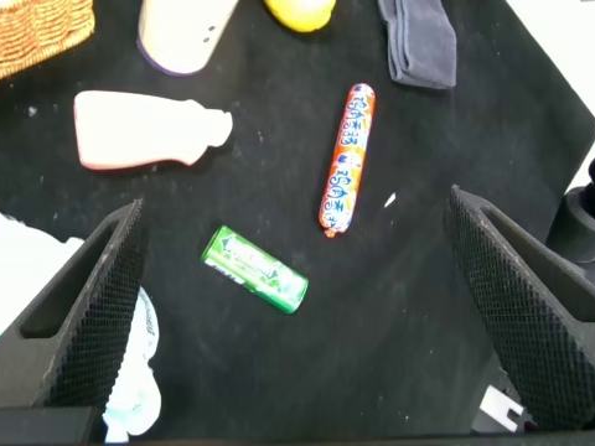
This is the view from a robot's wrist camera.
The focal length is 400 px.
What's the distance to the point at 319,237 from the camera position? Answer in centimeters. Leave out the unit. 35.1
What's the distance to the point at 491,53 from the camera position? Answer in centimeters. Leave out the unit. 59.9
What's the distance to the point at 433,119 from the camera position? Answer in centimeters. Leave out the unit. 48.5
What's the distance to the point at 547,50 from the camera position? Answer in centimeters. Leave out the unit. 70.3
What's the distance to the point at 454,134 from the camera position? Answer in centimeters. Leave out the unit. 49.7
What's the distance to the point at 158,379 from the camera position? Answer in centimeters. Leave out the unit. 25.1
